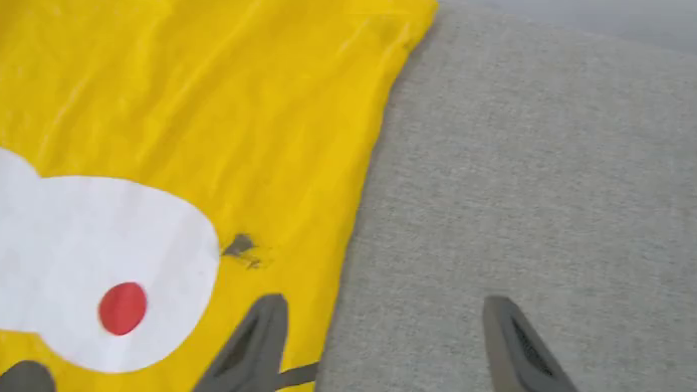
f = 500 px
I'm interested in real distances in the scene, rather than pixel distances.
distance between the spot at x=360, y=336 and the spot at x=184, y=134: 0.124 m.
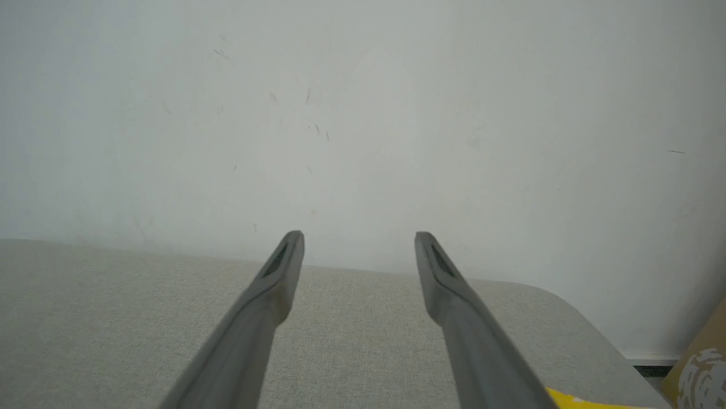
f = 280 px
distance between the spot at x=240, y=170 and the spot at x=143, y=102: 0.206 m.
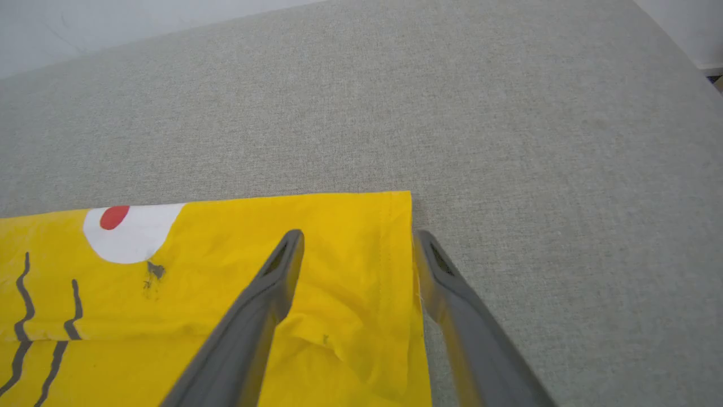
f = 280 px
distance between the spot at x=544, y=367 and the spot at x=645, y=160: 0.148 m.
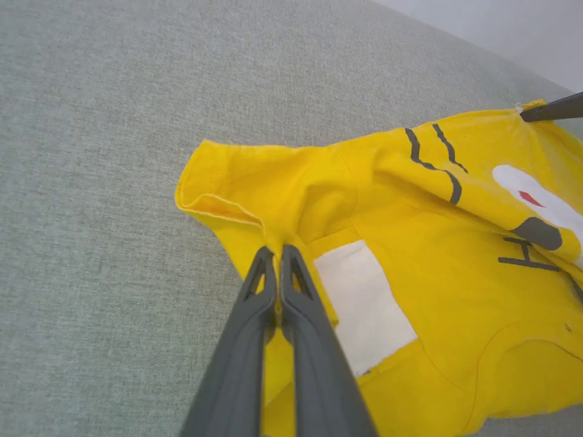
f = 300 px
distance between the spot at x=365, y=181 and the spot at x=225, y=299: 0.098 m.
